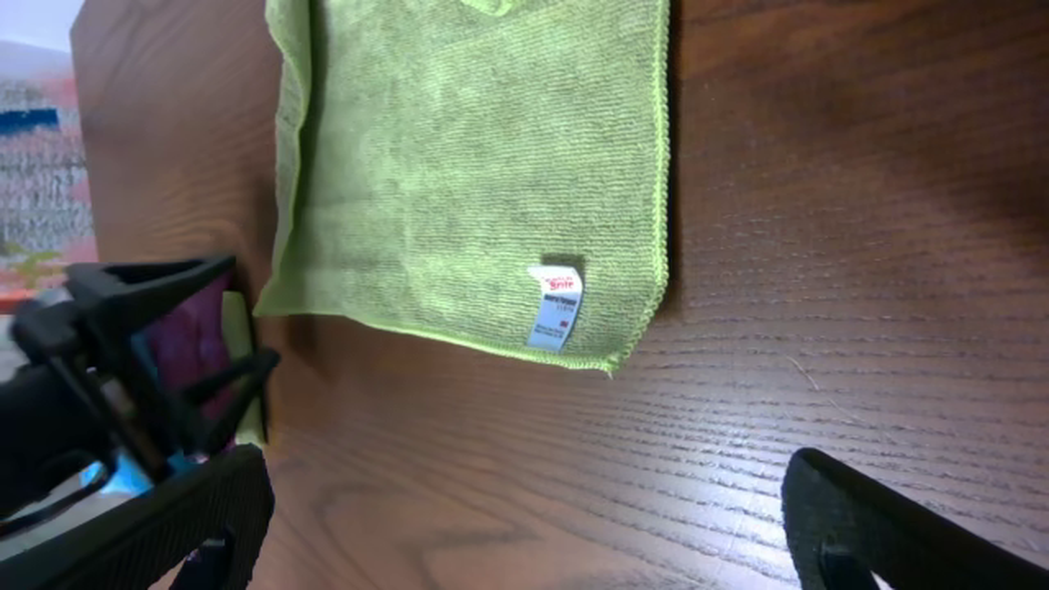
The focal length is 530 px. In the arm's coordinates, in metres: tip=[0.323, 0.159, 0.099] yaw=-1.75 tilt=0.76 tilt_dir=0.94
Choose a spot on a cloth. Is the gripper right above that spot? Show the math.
Cloth: pixel (476, 146)
Where the gripper would land: (734, 368)
Gap right in the image ≈ -0.120 m
Gap up in the image ≈ 0.082 m
Image right, in the arm's axes = (cos(yaw), sin(yaw)) = (cos(-1.75), sin(-1.75)) = (-0.178, -0.984)
Image up, in the arm's axes = (-sin(yaw), cos(yaw)) = (0.984, -0.178)
Move = gap right × image right + gap up × image up = -0.120 × (-0.178, -0.984) + 0.082 × (0.984, -0.178) = (0.102, 0.103) m
New position = tip + move = (0.323, 0.159) + (0.102, 0.103) = (0.425, 0.262) m
Length of the move = √(0.102² + 0.103²) = 0.145 m
Lined up (within 0.02 m)? 0.145 ≥ 0.02, so no
